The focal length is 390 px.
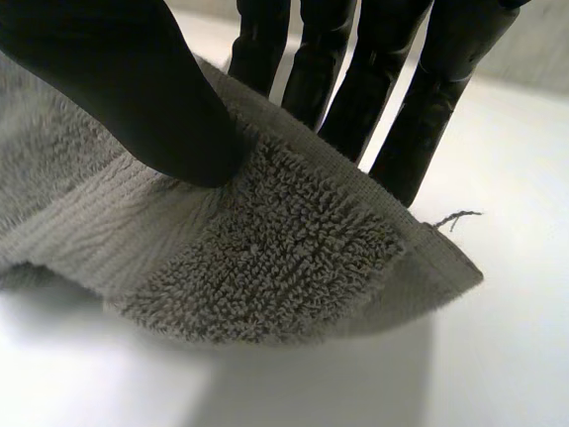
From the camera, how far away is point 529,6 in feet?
1.744

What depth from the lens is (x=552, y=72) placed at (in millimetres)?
560

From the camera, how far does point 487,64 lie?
58.2 centimetres

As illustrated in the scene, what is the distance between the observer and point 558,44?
0.542m

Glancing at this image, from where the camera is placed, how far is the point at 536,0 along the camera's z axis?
0.526 m

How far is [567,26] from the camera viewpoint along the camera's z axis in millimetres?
529

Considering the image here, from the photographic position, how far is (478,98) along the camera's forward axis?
1.627ft

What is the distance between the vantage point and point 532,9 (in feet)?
1.745
